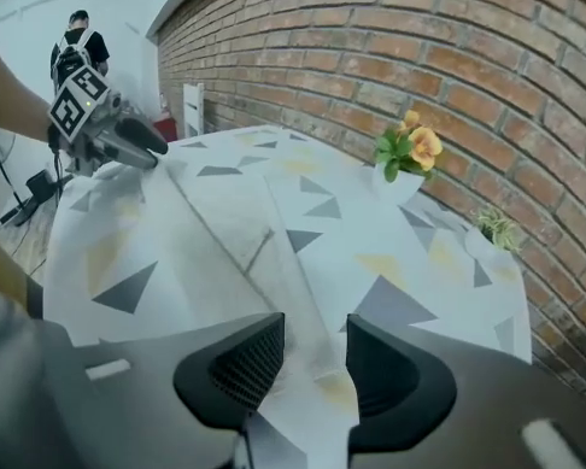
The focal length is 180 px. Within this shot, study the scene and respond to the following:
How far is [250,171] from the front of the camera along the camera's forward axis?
0.315 m

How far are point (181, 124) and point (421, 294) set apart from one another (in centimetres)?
183.7

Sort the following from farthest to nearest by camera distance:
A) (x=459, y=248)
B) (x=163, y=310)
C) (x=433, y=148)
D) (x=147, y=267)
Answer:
(x=459, y=248), (x=433, y=148), (x=147, y=267), (x=163, y=310)

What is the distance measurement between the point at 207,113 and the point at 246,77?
0.463 meters

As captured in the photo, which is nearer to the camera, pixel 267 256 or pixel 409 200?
pixel 267 256

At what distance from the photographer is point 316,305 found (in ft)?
0.522

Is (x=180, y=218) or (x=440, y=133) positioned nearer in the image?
(x=180, y=218)

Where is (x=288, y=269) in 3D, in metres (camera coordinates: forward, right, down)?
(0.184, -0.005, 0.036)

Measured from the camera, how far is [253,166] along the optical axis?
12.98 inches

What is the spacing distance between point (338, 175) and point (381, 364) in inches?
13.12

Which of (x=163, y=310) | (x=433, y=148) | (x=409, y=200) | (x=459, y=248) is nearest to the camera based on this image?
(x=163, y=310)

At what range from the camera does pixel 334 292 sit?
0.169 meters

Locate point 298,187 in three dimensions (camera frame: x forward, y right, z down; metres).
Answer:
(0.294, 0.008, -0.078)

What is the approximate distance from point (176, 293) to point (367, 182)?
1.169 ft

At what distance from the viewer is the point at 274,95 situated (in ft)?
1.651

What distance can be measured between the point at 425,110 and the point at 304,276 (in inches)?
14.97

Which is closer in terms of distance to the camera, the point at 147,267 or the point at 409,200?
the point at 147,267

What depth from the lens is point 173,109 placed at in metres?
1.329

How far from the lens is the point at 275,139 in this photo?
1.498 feet

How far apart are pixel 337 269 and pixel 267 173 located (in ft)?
0.717

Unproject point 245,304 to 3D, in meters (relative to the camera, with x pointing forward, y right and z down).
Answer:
(0.155, -0.043, 0.062)

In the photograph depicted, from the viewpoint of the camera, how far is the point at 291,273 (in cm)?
18.1

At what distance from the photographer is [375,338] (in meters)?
0.075
